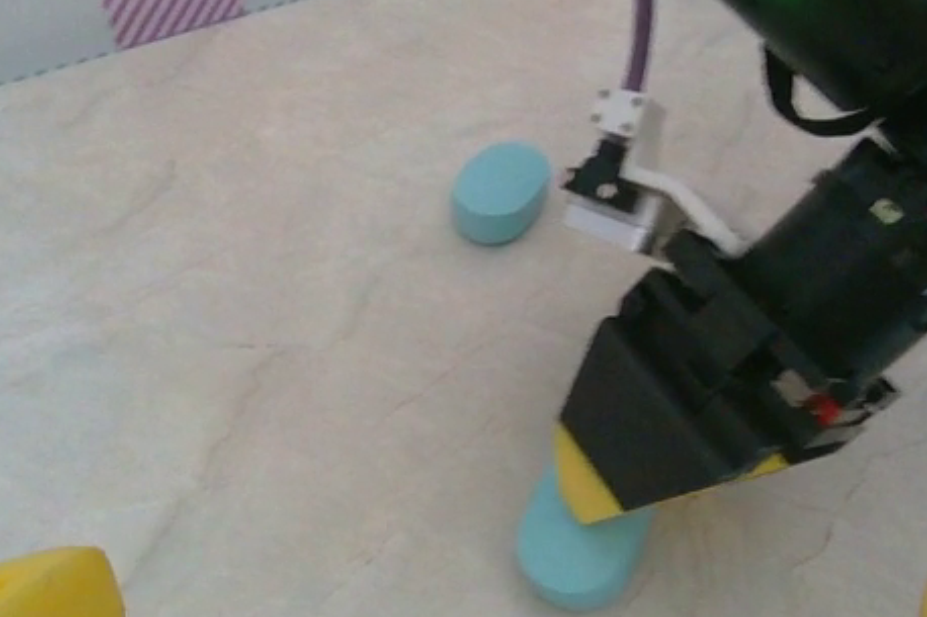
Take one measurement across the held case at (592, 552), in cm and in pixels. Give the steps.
Real span ≈ 4.1 cm
Edges: (522, 520), (632, 570)
Apparent span = √((632 - 522)² + (570 - 520)²) = 121 px
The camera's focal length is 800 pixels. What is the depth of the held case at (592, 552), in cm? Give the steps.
Depth = focal length × real span / apparent span = 800 × 4.1 / 121 = 27.1 cm
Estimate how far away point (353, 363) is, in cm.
34.8
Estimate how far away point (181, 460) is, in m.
0.311
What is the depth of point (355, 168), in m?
0.433
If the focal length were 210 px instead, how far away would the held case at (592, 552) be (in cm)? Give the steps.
Depth = focal length × real span / apparent span = 210 × 4.1 / 121 = 7.1 cm
